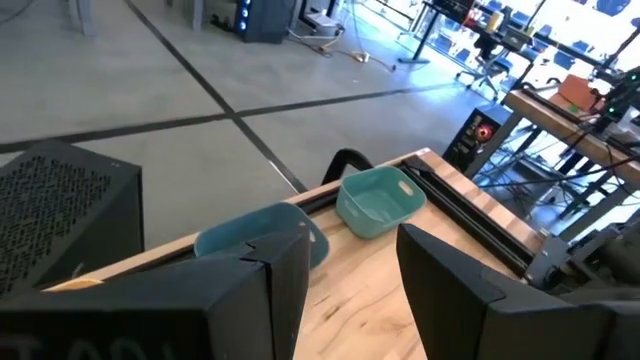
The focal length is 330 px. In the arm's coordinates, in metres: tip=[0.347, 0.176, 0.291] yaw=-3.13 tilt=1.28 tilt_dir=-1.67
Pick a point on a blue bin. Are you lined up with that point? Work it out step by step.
Blue bin: pixel (281, 216)
Going straight down, the gripper lands: below the picture
Error right in the picture ≈ 0.015 m
Error up in the picture ≈ 0.262 m
Picture right, in the arm's axes = (cos(yaw), sin(yaw)) = (cos(-3.13), sin(-3.13)) = (-1.000, -0.012)
Picture up, in the arm's axes = (-sin(yaw), cos(yaw)) = (0.012, -1.000)
Move = error right × picture right + error up × picture up = 0.015 × (-1.000, -0.012) + 0.262 × (0.012, -1.000) = (-0.012, -0.262) m
Target = tip + move = (0.347, 0.176) + (-0.012, -0.262) = (0.335, -0.086) m
Distance to move = √((-0.012)² + (-0.262)²) = 0.262 m
Lined up (within 0.02 m)? 0.262 ≥ 0.02, so no
